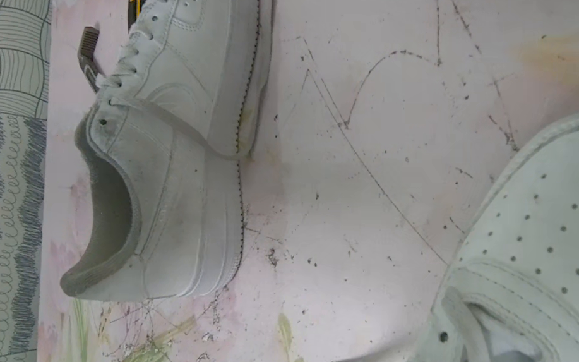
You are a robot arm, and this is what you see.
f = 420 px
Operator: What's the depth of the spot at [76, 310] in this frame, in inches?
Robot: Around 23.8 in.
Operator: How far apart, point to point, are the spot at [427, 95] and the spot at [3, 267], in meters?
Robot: About 0.731 m.
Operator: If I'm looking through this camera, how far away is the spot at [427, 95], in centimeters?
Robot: It's about 23.9 cm away.
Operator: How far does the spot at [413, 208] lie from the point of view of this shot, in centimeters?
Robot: It's roughly 24.0 cm from the lens.
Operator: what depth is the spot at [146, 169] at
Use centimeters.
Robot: The camera is 30.3 cm from the spot at [146, 169].
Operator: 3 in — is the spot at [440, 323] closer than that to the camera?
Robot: no
